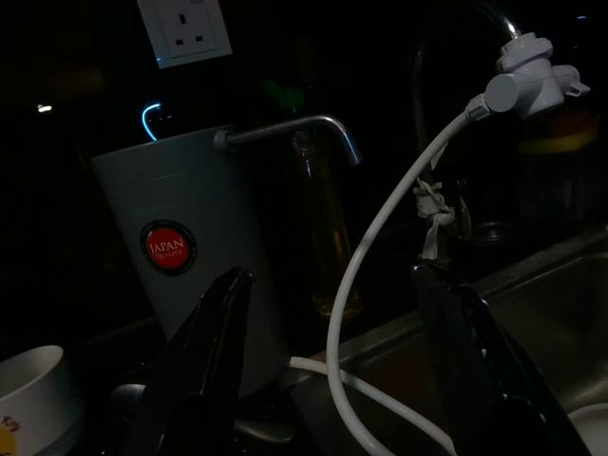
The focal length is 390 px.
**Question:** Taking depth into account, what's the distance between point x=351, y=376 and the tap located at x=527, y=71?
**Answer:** 0.312 metres

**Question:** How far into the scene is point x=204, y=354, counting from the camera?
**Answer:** 0.072 metres

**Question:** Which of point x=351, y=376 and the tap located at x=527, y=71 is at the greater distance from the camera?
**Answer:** point x=351, y=376

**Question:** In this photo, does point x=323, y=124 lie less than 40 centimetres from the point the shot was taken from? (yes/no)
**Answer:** yes

